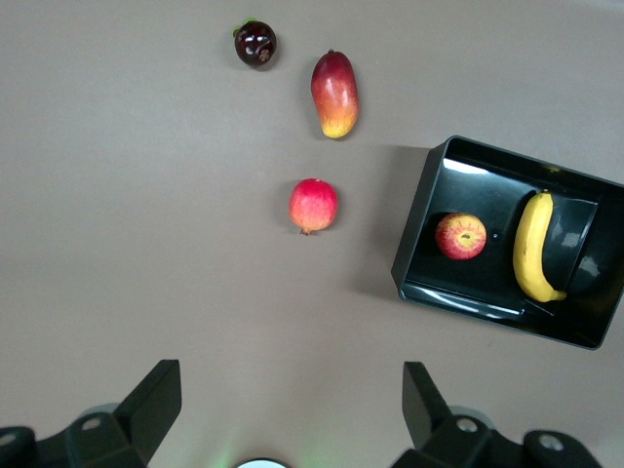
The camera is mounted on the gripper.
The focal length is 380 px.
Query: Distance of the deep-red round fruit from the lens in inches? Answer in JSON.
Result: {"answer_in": 21.8}
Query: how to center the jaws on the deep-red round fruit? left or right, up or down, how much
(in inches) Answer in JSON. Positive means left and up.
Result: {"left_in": -0.3, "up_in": 2.9}
